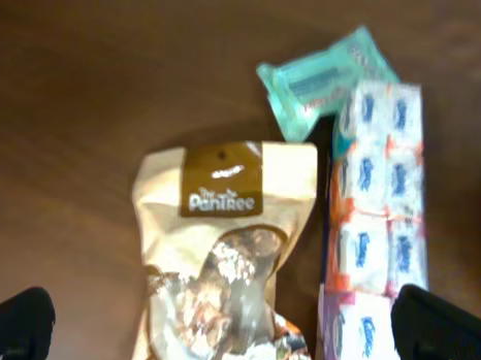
Coming at the mint wipes pack from the side opposite the gripper: is that from the right or left in the image?
A) right
B) left
A)
From the camera's perspective, should a hand pushing the mint wipes pack sideways toward the gripper start on its right or left side?
A) left
B) right
B)
